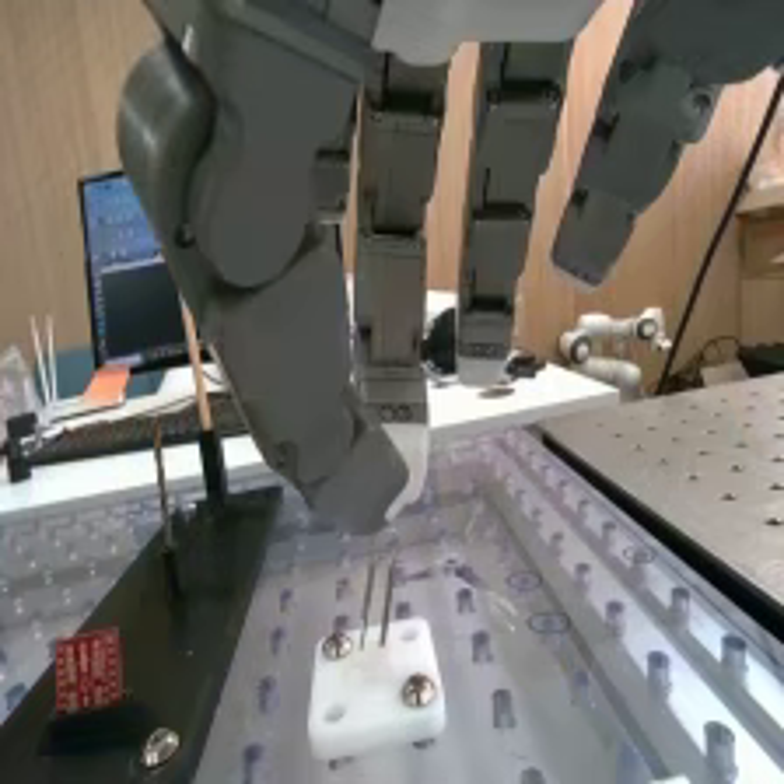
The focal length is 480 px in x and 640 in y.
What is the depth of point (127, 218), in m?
0.99
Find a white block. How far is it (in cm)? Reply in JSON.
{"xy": [358, 705], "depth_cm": 13.9}
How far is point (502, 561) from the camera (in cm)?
21.0
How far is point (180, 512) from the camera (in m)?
0.29
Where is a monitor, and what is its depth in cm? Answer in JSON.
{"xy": [131, 292], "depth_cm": 98.9}
